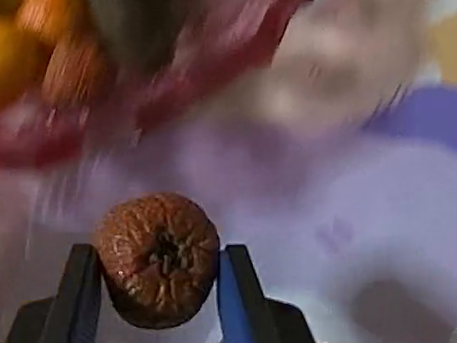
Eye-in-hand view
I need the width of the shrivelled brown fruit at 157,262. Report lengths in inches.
1.1 in.
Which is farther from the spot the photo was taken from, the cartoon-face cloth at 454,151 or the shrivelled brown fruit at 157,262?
The cartoon-face cloth.
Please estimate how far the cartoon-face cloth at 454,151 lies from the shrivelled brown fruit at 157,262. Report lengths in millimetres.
170 mm.
